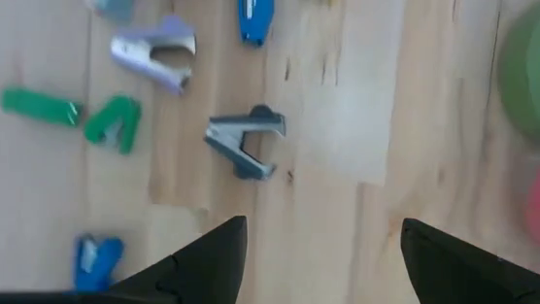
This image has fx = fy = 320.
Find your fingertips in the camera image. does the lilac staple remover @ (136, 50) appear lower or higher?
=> The lilac staple remover @ (136, 50) is higher in the camera image.
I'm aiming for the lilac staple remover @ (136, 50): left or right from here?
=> Left, I think.
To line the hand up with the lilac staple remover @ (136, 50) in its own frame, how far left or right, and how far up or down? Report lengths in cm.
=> To center the lilac staple remover @ (136, 50) on the tool axis, the gripper moves 11.7 centimeters left and 6.1 centimeters up.
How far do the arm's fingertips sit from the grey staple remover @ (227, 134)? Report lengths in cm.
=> About 12.9 centimeters from the grey staple remover @ (227, 134).
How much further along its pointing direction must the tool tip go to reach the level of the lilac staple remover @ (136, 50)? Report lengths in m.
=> 0.127 meters in the pointing direction.
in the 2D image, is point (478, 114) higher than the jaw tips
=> Yes.
